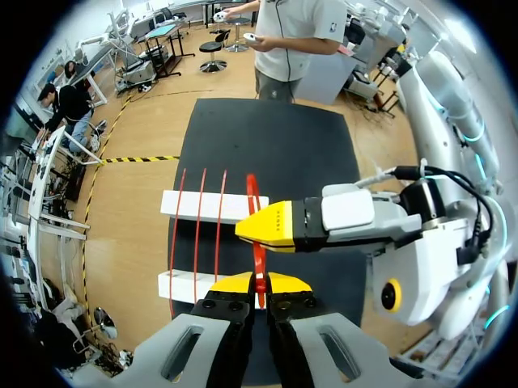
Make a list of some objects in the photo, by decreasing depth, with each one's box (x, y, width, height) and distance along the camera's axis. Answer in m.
office desk: [174, 99, 192, 286]; 0.601 m
white rectangular block: [160, 190, 109, 34]; 0.413 m
white rectangular block: [158, 269, 102, 41]; 0.348 m

